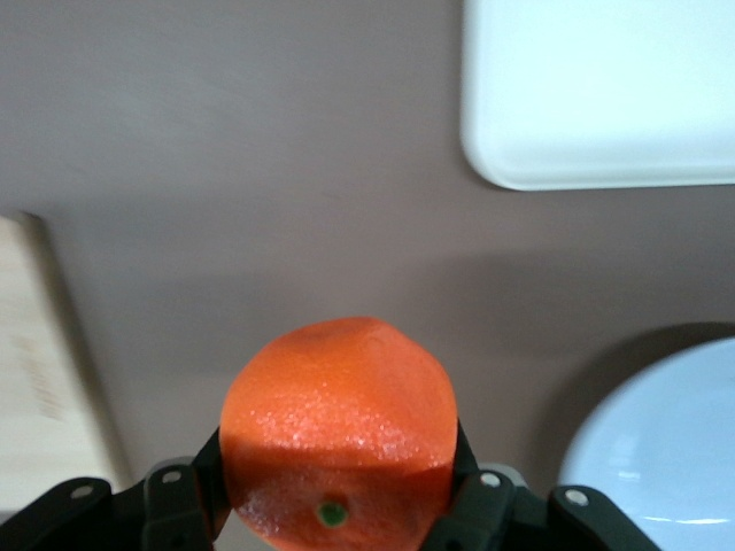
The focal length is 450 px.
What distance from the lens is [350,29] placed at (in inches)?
9.78

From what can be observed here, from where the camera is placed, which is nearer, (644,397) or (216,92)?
(216,92)

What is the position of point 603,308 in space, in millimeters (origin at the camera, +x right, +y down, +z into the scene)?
(152, 18, 290)

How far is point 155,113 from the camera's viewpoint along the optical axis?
27.0 centimetres

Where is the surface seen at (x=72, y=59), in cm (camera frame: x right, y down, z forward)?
(-17.8, -13.2, 26.3)

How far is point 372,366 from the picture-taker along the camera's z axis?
121 millimetres

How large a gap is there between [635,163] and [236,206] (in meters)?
0.243

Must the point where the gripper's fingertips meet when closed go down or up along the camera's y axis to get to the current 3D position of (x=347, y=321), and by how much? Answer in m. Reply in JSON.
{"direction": "up", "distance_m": 0.049}

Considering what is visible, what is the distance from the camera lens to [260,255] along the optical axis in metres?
0.295

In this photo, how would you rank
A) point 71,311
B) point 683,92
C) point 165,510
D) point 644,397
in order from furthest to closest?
point 71,311 > point 644,397 > point 683,92 > point 165,510

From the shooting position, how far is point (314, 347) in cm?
12.8

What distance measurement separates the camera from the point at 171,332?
0.318m

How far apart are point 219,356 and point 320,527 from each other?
227 millimetres

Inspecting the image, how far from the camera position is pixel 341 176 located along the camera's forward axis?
275mm

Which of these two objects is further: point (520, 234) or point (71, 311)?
point (71, 311)

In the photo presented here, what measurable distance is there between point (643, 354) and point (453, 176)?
17.9 cm

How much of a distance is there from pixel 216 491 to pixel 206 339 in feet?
0.682

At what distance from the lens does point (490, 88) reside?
0.250 meters

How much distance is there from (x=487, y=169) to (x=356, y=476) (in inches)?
7.92

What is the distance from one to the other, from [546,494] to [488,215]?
226 millimetres

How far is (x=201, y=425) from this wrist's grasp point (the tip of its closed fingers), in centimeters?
22.1

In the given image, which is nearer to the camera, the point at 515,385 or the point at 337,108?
the point at 337,108

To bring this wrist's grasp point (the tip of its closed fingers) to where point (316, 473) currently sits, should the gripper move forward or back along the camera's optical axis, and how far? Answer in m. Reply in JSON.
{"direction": "back", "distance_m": 0.050}

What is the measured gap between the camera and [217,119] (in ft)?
0.883

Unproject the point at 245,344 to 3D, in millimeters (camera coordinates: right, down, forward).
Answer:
(-90, 46, 317)

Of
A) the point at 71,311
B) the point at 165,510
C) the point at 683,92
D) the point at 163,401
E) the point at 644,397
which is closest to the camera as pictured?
the point at 165,510

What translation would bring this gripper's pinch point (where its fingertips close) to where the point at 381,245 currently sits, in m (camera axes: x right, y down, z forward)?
(0.017, -0.085, 0.123)
